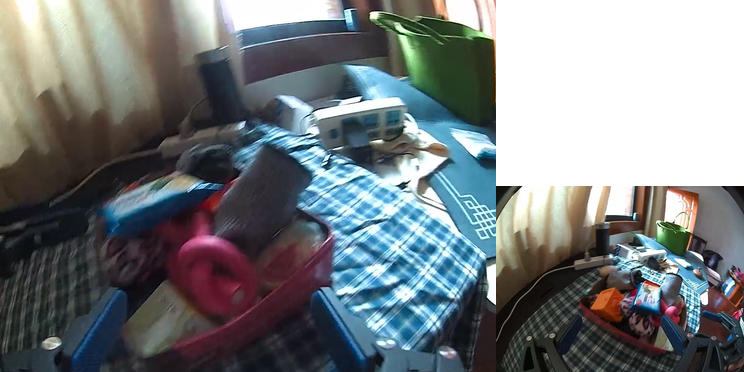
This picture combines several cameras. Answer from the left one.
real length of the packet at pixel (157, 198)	9 cm
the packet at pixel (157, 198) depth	19 cm
